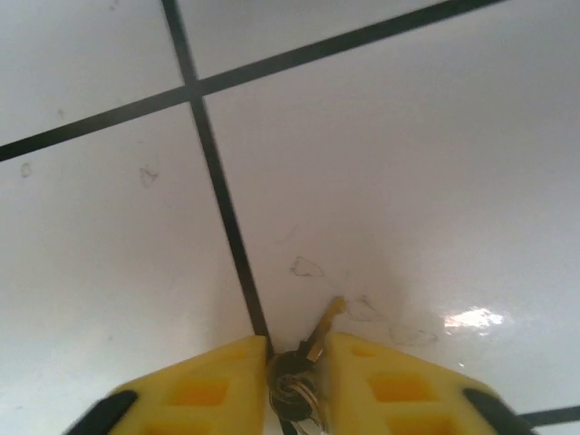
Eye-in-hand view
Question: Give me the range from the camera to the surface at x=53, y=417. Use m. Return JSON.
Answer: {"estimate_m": 0.105}

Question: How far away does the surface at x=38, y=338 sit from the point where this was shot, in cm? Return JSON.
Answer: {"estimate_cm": 10.2}

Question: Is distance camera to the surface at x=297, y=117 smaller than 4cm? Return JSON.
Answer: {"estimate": false}

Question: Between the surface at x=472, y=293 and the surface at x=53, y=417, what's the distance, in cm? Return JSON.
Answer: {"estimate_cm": 12.2}

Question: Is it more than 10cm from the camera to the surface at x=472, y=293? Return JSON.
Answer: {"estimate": false}

